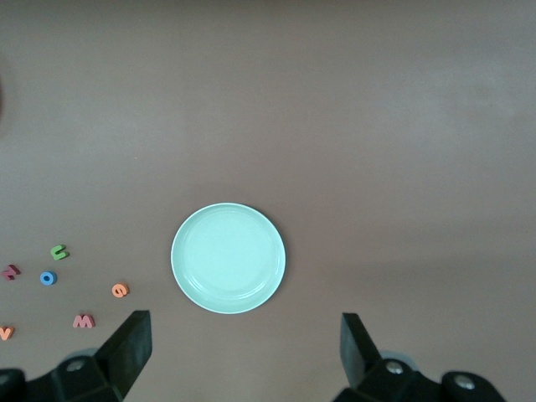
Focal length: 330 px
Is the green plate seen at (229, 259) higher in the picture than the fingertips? yes
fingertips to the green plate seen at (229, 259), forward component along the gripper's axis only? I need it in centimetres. 41.0
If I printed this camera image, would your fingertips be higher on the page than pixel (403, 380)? yes
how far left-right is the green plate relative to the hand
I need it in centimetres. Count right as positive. -5.9
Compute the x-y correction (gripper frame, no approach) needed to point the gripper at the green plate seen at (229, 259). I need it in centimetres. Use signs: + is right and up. (-5.9, -9.0)
